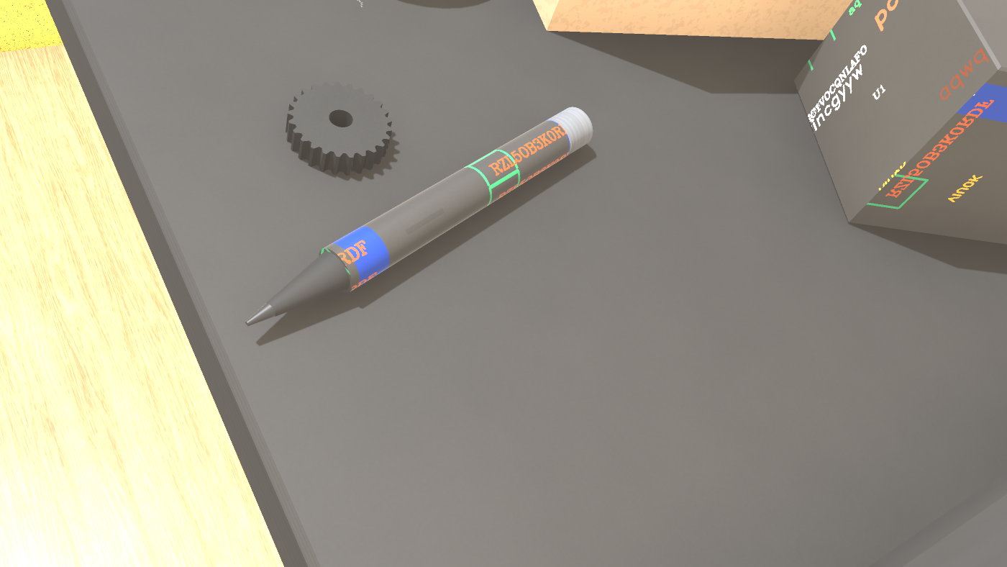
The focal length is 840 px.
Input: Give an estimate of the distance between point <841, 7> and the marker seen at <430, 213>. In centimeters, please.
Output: Approx. 22.0 cm.
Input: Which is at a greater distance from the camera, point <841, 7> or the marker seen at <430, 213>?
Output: Point <841, 7>.
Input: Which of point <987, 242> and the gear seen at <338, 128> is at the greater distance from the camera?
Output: Point <987, 242>.
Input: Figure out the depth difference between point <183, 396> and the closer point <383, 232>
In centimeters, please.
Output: Approx. 68.0 cm.
